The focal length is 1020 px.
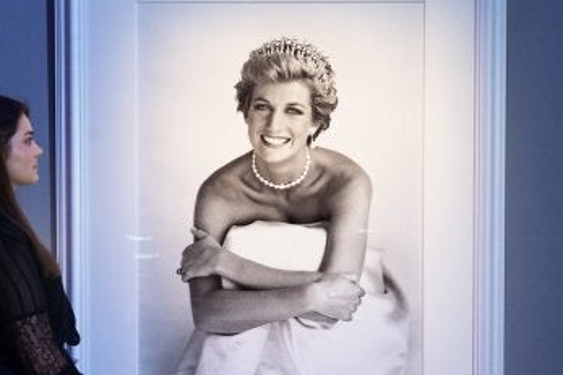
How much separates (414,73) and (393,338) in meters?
0.80

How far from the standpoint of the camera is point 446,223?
122 inches

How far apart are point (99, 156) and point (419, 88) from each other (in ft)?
3.22

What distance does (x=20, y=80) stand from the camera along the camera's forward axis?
3.02 meters

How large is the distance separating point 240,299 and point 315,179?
0.43 metres

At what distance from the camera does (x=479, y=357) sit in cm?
308

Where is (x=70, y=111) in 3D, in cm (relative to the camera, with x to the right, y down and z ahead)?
(-63, -23, 301)

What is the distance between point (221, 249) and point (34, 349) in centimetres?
79

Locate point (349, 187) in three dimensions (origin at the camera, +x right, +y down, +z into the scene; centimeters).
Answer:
(20, 0, 308)

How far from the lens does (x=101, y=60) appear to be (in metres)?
3.04

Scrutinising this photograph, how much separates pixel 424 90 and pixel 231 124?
59cm

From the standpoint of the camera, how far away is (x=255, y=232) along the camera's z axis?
3070 mm

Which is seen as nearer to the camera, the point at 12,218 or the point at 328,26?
the point at 12,218

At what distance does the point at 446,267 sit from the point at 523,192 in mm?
320

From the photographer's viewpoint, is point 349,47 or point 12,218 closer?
point 12,218

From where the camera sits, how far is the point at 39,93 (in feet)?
9.93

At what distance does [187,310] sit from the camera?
3.06 m

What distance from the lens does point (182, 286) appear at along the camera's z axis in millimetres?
3066

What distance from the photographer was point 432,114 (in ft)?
10.1

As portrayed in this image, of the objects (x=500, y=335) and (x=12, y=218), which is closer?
(x=12, y=218)

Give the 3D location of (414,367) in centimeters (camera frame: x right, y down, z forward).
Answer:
(40, 54, 309)
